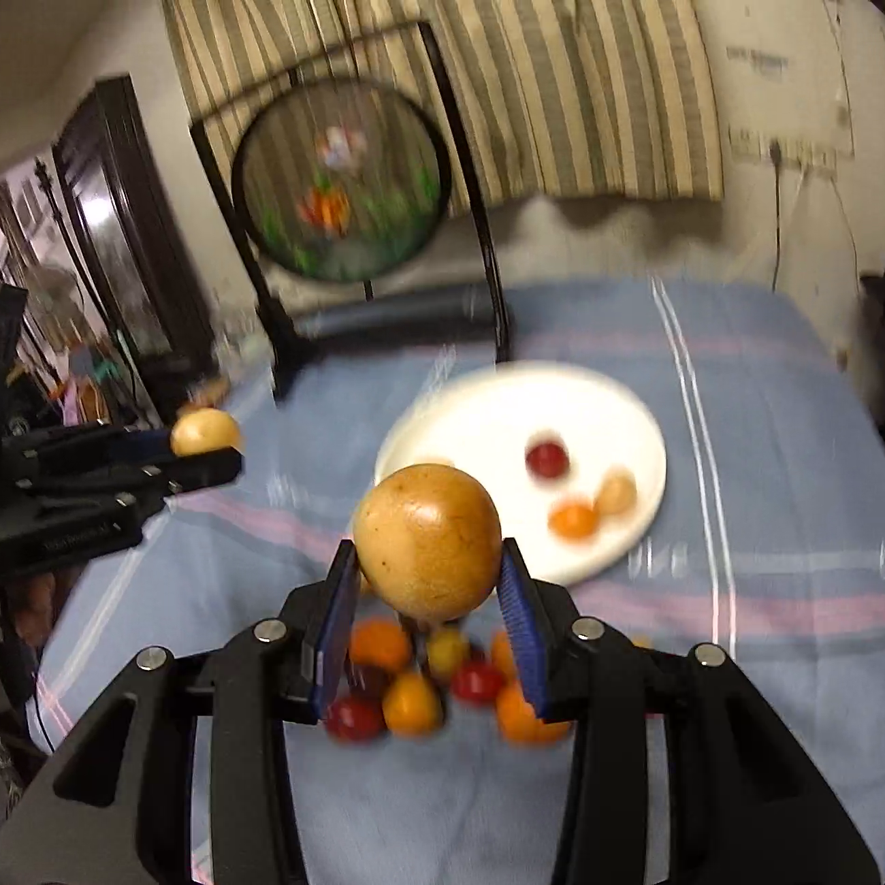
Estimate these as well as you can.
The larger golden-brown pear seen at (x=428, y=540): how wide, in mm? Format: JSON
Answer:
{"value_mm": 40}
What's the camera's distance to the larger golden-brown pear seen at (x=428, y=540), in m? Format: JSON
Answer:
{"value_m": 0.103}
